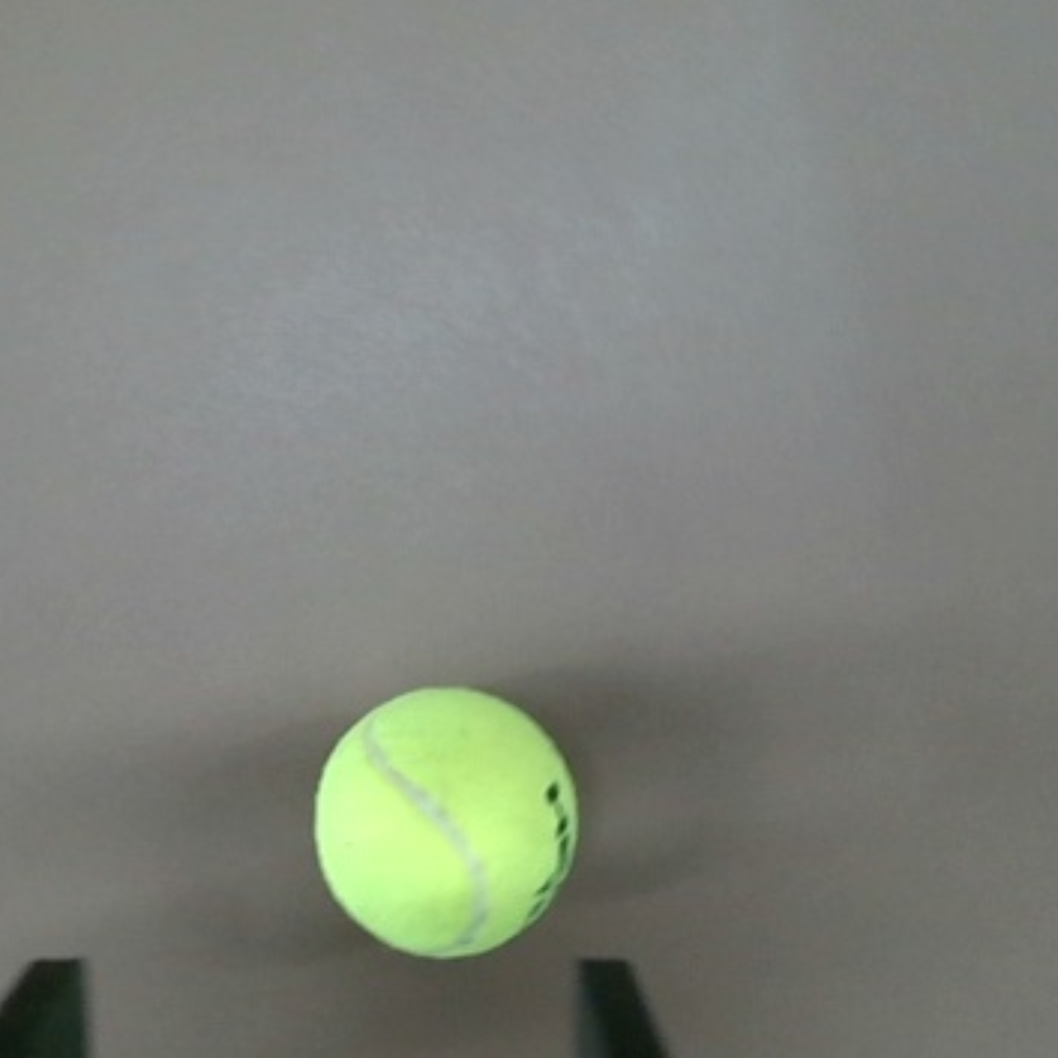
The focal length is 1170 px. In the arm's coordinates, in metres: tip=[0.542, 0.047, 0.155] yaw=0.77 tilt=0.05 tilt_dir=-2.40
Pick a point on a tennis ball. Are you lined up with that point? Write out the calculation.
Tennis ball: pixel (448, 819)
Going straight down, the gripper lands at: (379, 802)
Gap right in the picture ≈ 0.015 m
Gap up in the picture ≈ -0.003 m
Picture right, in the arm's axes = (cos(yaw), sin(yaw)) = (cos(0.77), sin(0.77)) = (0.718, 0.696)
Picture up, in the arm's axes = (-sin(yaw), cos(yaw)) = (-0.696, 0.718)
Move = gap right × picture right + gap up × picture up = 0.015 × (0.718, 0.696) + (-0.003) × (-0.696, 0.718) = (0.013, 0.008) m
New position = tip + move = (0.542, 0.047) + (0.013, 0.008) = (0.555, 0.055) m
Length of the move = √(0.013² + 0.008²) = 0.015 m
Lined up (within 0.02 m)? 0.015 < 0.02, so yes
